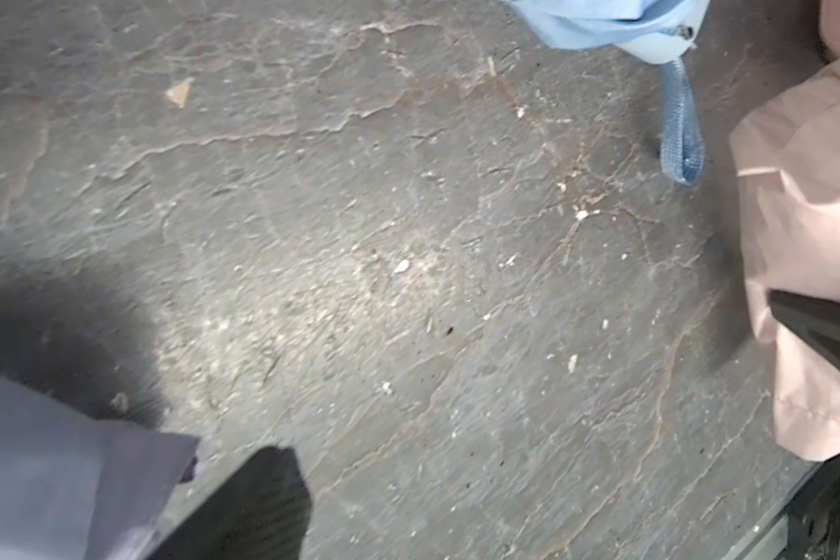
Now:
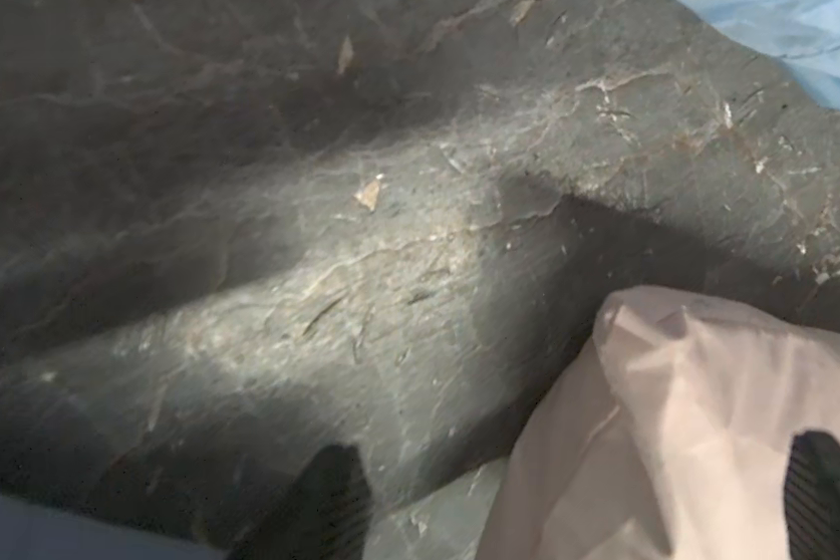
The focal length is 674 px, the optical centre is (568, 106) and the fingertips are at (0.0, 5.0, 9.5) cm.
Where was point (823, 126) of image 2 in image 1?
[572, 85]
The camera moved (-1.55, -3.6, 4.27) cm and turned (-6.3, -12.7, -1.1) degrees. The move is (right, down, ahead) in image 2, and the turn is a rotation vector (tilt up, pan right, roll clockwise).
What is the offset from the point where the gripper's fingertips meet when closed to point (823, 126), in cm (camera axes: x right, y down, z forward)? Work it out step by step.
Match in image 1: (572, 85)
Lens distortion: small
Without the rotation = (572, 85) rotated by (6.3, 12.7, 1.1) degrees = (726, 10)
Disparity in y = 10 − 126 = -116 px
Pixels from centre = 10 − 106 = -96 px
Depth = (focal length × move down − pixels from centre × move ahead) / disparity = (674 × (-3.6) − (-96) × 4.27) / (-116) = (-2426.4 − (-409.92)) / (-116) = -2016.48 / (-116) = 17.4 cm
Right of the camera = (x − centre x) × depth / focal length = (823 − 568) × 17.4 / 674 = 6.6 cm
Down from the camera = (y − centre y) × depth / focal length = (126 − 106) × 17.4 / 674 = 0.5 cm
From the fingertips = (right, down, depth) − fingertips = (6.6, 0.5, 17.4) − (0.0, 5.0, 9.5) = (6.6, -4.5, 7.9) cm
Between the fingers? no
